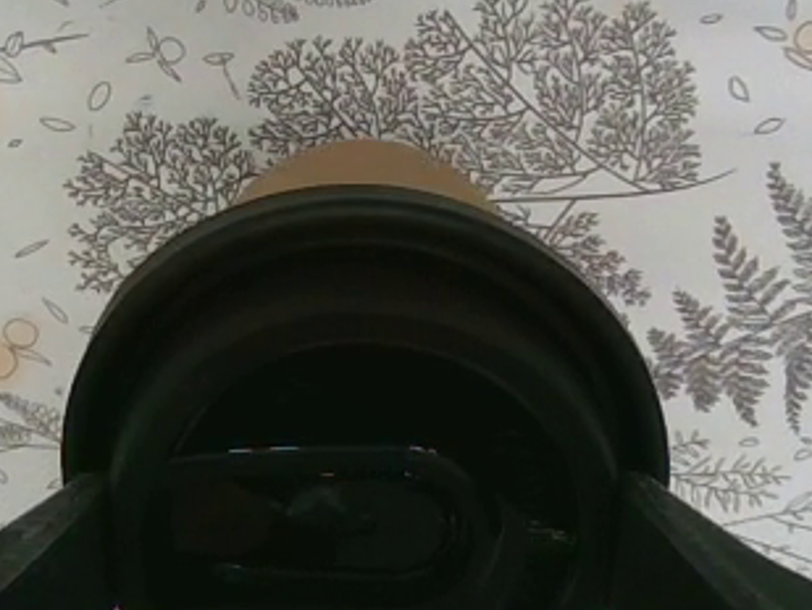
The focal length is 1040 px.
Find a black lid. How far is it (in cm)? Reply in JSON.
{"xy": [361, 411], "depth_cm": 13.5}
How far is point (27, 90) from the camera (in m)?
0.237
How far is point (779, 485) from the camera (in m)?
0.293
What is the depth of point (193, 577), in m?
0.145
